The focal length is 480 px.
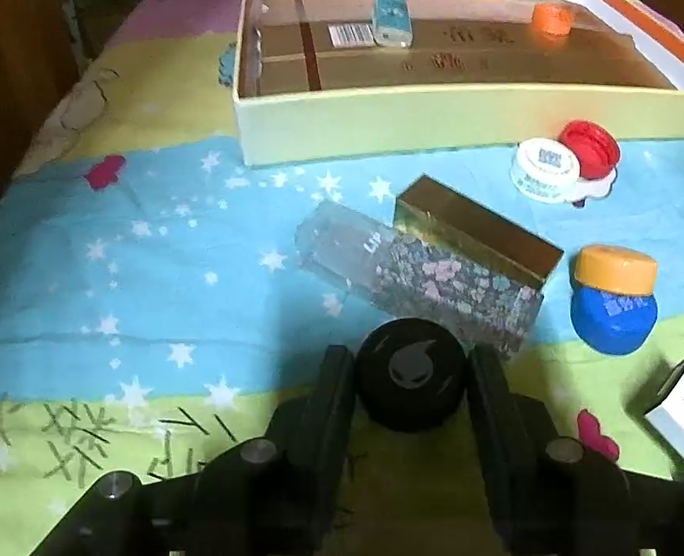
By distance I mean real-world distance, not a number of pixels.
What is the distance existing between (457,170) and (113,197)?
0.490ft

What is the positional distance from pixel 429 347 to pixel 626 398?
0.229ft

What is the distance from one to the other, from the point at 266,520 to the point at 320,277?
0.328 feet

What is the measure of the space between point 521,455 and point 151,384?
10.7cm

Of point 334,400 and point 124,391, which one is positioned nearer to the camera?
point 334,400

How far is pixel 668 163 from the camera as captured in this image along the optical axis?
8.10 inches

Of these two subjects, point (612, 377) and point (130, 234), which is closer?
point (612, 377)

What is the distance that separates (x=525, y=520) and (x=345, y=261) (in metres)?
0.099

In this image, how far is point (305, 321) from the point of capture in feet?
0.505

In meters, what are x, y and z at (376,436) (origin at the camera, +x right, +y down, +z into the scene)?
(0.009, 0.044, 0.130)

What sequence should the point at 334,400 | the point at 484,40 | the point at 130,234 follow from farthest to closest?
1. the point at 484,40
2. the point at 130,234
3. the point at 334,400

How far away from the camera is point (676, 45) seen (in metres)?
0.254

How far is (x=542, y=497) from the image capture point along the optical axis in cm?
7.0

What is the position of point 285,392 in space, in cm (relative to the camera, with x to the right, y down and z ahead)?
(-1.7, 3.3, 13.8)

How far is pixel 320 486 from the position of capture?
79 mm

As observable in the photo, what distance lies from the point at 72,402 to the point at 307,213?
110mm

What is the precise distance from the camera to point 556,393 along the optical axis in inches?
5.34

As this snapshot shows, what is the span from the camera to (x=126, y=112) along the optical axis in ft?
0.753

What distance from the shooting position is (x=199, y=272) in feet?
0.542

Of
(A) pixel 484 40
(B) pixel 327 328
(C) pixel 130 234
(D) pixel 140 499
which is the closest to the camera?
(D) pixel 140 499

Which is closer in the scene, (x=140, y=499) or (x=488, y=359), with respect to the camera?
(x=140, y=499)

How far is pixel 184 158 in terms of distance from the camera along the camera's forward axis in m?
0.205

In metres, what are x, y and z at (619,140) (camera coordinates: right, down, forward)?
(0.147, -0.072, 0.218)
